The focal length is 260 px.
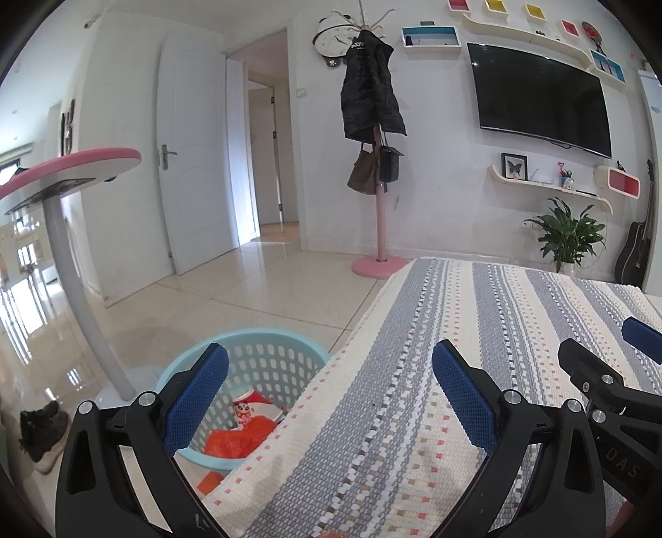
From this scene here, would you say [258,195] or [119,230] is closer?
[119,230]

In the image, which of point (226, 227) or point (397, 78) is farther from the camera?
point (226, 227)

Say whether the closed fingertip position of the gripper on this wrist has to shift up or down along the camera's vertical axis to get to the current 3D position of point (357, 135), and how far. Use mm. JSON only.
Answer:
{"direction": "up", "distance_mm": 752}

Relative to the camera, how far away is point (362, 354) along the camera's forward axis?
0.262 m

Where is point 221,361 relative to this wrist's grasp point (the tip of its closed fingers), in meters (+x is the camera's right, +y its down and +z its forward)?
(-0.045, 0.002, -0.036)

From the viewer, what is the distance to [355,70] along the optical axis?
101.2 cm

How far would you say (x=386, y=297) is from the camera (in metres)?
0.383

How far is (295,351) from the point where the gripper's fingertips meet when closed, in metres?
0.303

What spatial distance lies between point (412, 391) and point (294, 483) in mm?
130

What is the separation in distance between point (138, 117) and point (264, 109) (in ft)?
6.930

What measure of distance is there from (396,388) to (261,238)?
8.568 ft

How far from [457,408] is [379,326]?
235 millimetres

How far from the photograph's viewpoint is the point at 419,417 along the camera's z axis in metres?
0.176

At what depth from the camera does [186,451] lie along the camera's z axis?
0.629 feet

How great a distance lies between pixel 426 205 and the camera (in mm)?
1554

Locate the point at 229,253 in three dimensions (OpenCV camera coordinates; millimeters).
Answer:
(-946, -191, 2227)

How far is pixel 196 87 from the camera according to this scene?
4.967 feet

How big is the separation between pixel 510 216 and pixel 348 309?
3.974 ft

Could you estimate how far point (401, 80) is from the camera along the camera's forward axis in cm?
128.2

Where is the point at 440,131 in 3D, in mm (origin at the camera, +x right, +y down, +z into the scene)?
(690, -899, 1329)

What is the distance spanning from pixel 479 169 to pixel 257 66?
2.823 metres

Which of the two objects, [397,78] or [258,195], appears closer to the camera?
[397,78]

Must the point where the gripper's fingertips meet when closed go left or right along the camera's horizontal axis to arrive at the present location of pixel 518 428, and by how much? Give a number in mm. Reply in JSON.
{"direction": "right", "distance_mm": 48}

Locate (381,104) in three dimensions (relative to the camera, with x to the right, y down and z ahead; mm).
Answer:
(250, -837, 1040)

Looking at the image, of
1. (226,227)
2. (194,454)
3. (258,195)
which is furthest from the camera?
(258,195)

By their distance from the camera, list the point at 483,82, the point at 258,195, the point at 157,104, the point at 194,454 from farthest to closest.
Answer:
the point at 258,195 → the point at 157,104 → the point at 483,82 → the point at 194,454

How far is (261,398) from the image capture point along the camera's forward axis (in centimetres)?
44.0
